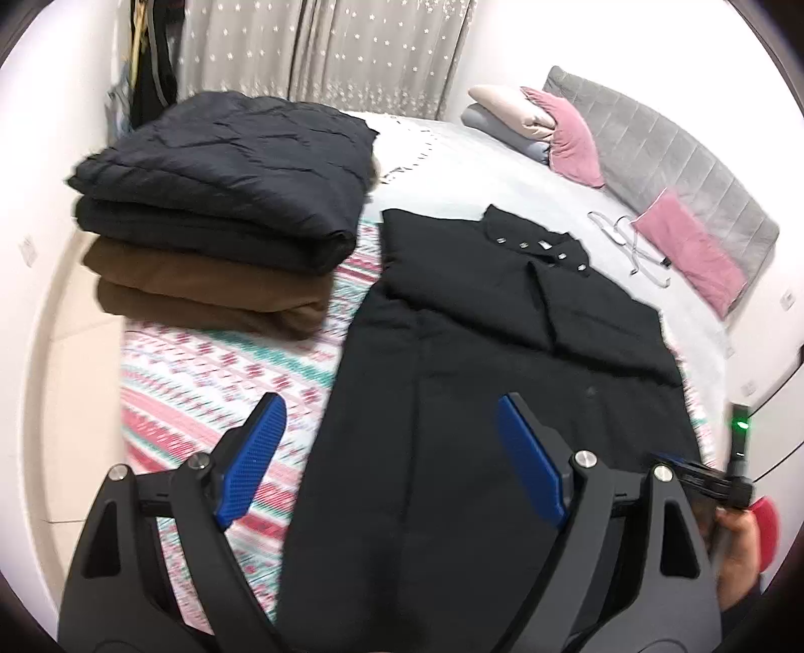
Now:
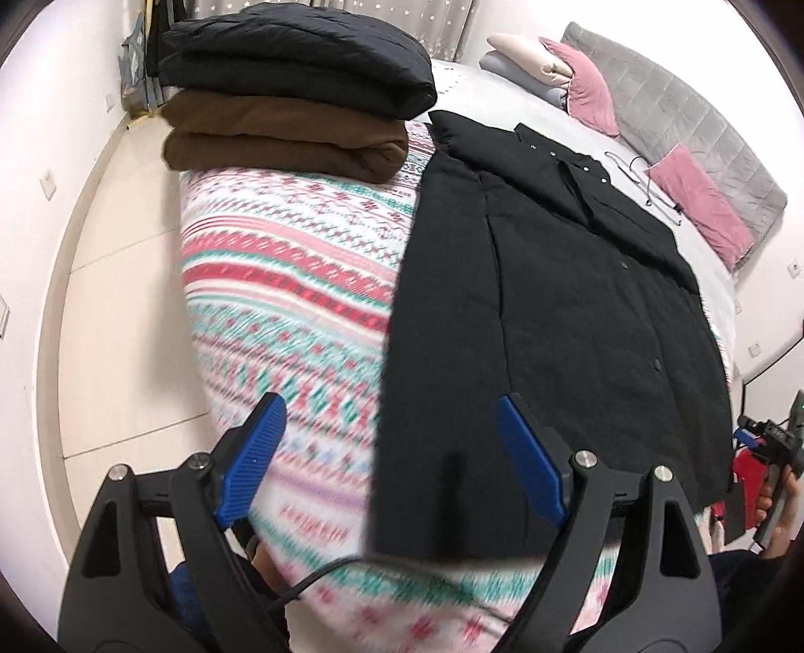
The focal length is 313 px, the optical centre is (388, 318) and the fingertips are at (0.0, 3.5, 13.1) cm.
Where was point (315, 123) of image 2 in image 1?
[225, 287]
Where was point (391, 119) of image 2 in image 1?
[306, 275]
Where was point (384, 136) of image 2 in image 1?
[296, 300]
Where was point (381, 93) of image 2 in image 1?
[290, 246]
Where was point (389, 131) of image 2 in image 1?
[302, 293]
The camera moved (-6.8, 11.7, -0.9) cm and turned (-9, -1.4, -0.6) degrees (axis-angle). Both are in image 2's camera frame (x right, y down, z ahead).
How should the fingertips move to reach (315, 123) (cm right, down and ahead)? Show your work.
Match in image 1: (225, 287)
Lens distortion: too large to triangulate
Estimated depth ~ 24.4 cm
Right of the camera ~ -6.9 cm
Down from the camera ~ -18.2 cm
Offset = (right, down, depth) - fingertips = (-6.9, -18.2, 24.4) - (0.0, 3.5, 13.1) = (-6.9, -21.7, 11.3) cm
Between the fingers? no
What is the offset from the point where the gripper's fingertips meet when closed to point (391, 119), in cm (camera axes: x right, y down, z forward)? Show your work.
Match in image 1: (306, 275)
Lens distortion: too large to triangulate
Estimated depth ~ 26.1 cm
Right of the camera ~ 0.3 cm
Down from the camera ~ -19.6 cm
Offset = (right, down, depth) - fingertips = (0.3, -19.6, 26.1) - (0.0, 3.5, 13.1) = (0.3, -23.1, 13.0) cm
Between the fingers? no
